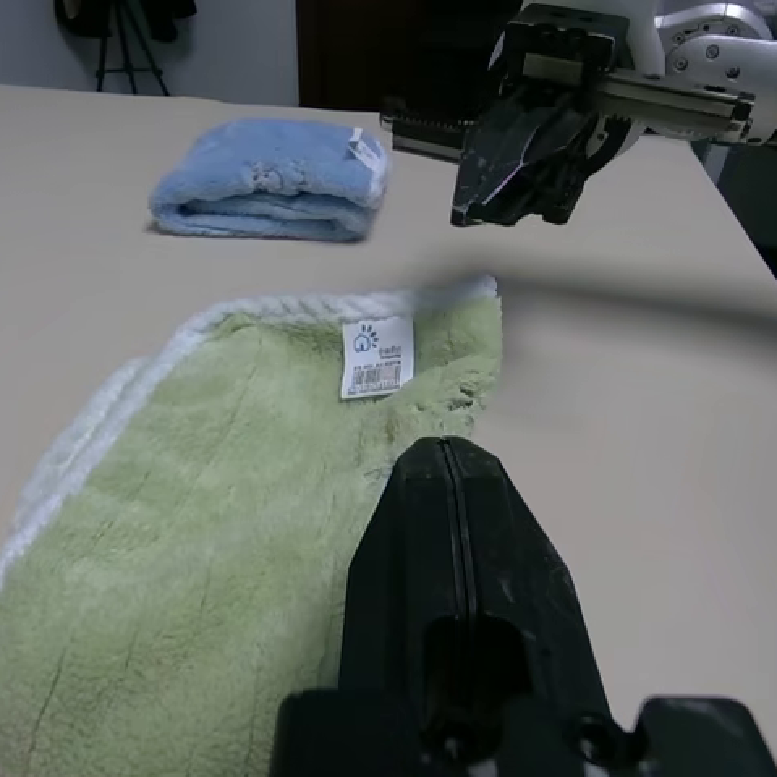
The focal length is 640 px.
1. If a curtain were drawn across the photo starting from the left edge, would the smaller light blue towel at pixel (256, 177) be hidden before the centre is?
Yes.
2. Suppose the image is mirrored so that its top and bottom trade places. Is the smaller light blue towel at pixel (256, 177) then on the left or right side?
Left.
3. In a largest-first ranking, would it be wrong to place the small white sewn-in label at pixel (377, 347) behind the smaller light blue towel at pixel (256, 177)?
No.
